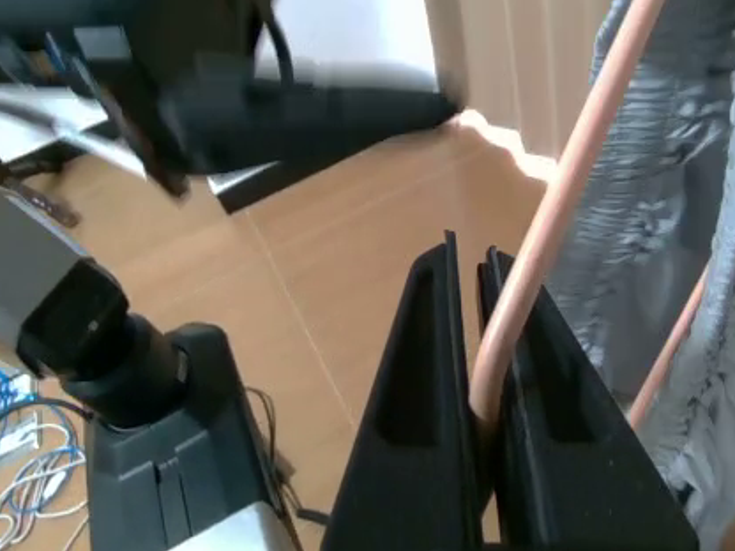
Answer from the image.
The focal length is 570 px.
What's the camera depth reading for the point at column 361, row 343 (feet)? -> about 4.8 feet
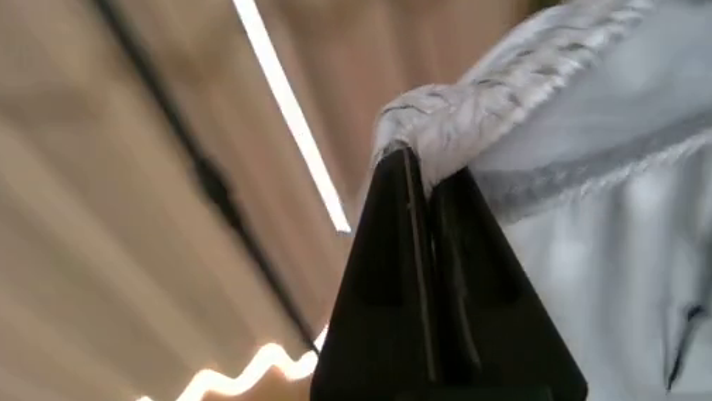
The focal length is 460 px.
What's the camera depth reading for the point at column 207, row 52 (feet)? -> about 2.4 feet
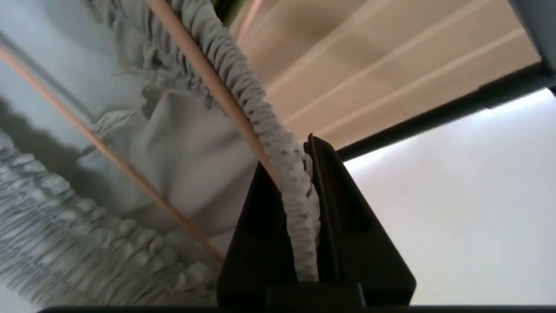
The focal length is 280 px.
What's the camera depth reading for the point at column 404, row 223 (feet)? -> about 3.2 feet
